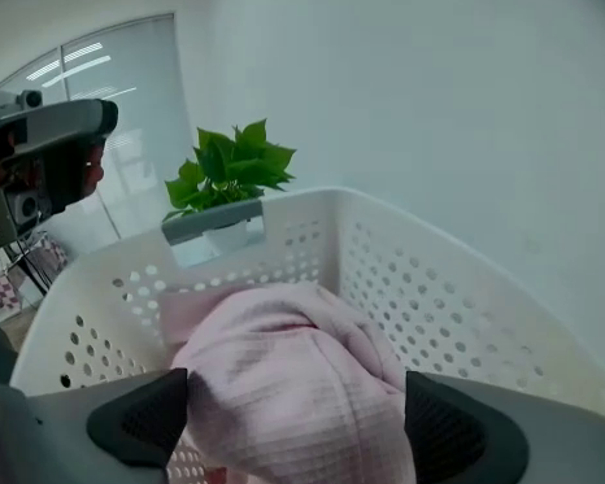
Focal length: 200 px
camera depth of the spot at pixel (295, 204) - 18 cm
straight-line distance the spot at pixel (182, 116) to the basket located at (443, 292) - 202 cm
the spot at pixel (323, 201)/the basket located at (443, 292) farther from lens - The spot at pixel (323, 201)
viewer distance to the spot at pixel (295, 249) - 19 cm
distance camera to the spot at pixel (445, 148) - 28 cm
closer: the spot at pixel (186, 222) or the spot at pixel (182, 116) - The spot at pixel (186, 222)
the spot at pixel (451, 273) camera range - 12 cm
